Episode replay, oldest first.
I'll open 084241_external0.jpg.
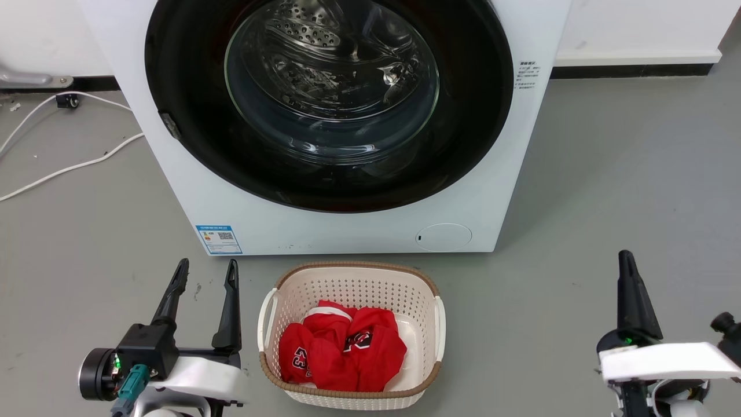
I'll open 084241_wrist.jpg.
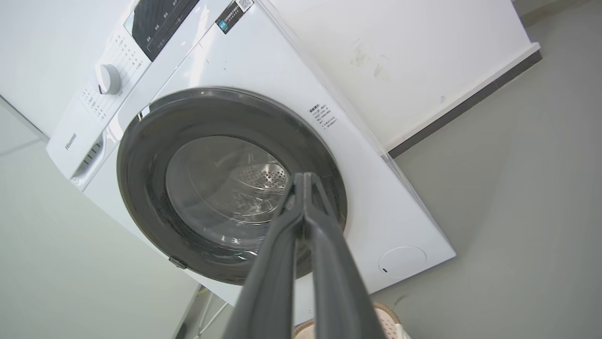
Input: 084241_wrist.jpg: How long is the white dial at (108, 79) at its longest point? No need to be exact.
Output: Around 54mm, longest side.
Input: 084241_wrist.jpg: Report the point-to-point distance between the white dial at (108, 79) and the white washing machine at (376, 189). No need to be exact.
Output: Straight line: 552mm.
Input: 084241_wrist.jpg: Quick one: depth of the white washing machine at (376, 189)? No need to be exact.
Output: Roughly 480mm.
